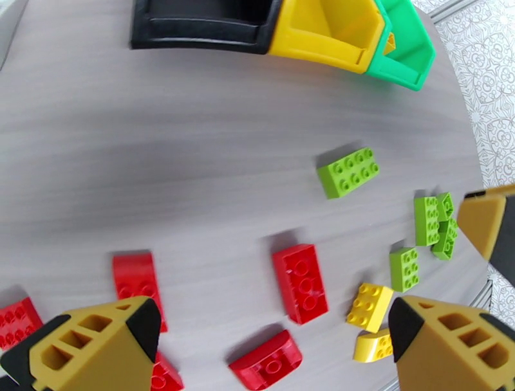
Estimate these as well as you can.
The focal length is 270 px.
**Question:** will need to grip the green lego located at (344, 175), how wide is it
A: 4.8 cm
B: 3.2 cm
**Answer:** B: 3.2 cm

**Question:** Which is closest to the camera between the green lego located at (344, 175) and the black container?
A: the green lego
B: the black container
**Answer:** B: the black container

